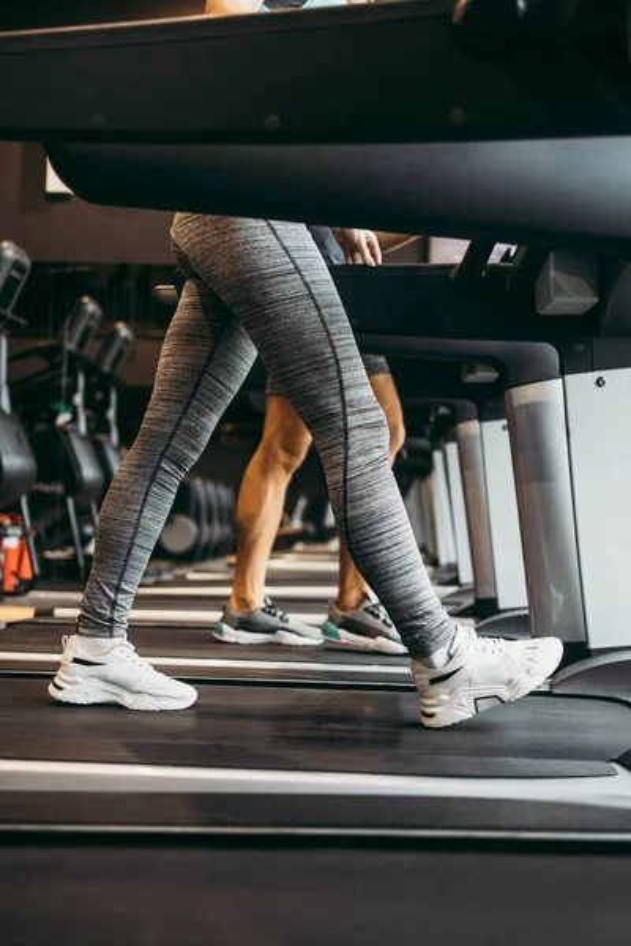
**Question:** Which sits further from the lens, the gray marled leggings or the spot at column 537, row 500?
**Answer:** The spot at column 537, row 500

**Question:** Could you estimate how far the sneaker sole at column 117, row 697 is from the camera (centimeters)?
**Answer:** Around 322 cm

**Question:** Is the spot at column 533, row 178 more than 500 cm from where the picture was taken?
**Answer:** No

**Question:** Between the spot at column 489, row 27 and the spot at column 379, row 532, how much farther out is the latter (centimeters)?
**Answer:** Around 58 cm

**Question:** Checking: how far is the sneaker sole at column 117, row 697 from the gray marled leggings at column 313, row 379 (centimeters)?
**Answer:** Around 78 cm

